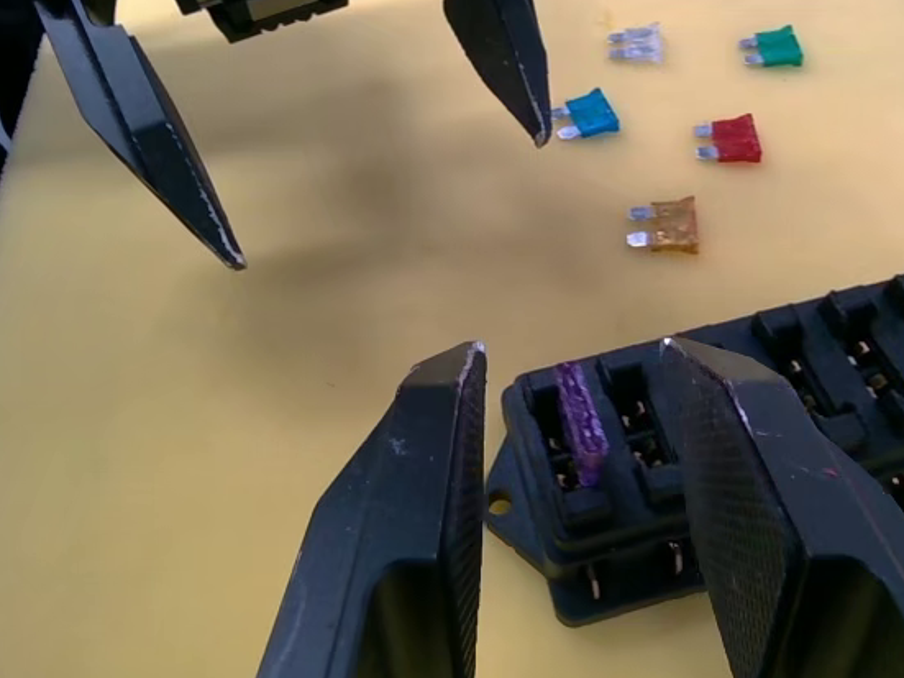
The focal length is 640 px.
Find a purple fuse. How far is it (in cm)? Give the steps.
Position in the image: (578, 417)
Edges: (564, 365), (598, 477)
Apparent size = √((598 − 564)² + (477 − 365)²) = 117 px
Actual size ≈ 2.2 cm
Distance = focal length × actual size ÷ apparent size = 640 × 2.2 ÷ 117 = 12.0 cm
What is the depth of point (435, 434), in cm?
7.1
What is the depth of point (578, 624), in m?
0.118
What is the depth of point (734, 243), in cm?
16.7
